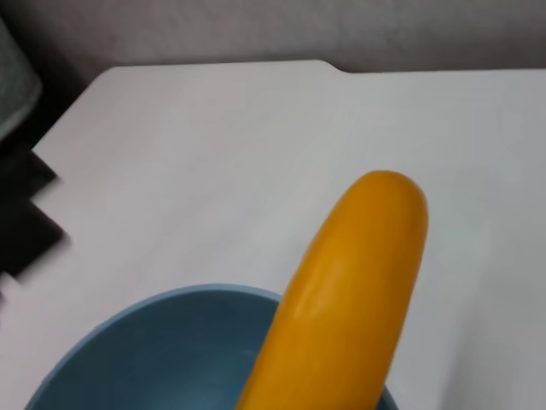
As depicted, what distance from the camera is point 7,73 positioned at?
662 millimetres

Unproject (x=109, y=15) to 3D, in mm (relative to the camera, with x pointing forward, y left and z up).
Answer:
(625, 203, 228)

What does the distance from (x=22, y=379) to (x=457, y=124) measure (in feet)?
1.29

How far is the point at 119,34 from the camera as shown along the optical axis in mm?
646

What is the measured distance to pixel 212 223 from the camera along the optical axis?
1.447 feet

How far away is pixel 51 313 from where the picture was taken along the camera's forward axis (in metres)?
0.44

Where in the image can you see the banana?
(350, 299)

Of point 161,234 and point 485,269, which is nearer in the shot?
point 485,269

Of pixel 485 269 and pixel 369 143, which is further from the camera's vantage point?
pixel 369 143

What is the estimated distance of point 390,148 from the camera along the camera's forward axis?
16.47 inches

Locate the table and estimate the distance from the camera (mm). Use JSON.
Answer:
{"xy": [214, 154], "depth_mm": 499}

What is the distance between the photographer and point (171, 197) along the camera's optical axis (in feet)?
1.58

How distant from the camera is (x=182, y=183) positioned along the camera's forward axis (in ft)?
1.61

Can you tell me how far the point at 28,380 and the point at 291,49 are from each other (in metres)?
0.39

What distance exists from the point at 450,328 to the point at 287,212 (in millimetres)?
157

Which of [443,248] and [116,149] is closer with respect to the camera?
[443,248]

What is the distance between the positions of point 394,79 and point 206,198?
0.20 metres

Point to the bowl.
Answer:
(154, 350)

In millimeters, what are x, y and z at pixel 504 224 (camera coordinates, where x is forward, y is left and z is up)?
(341, -148, -12)

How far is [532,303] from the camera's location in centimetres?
30.5
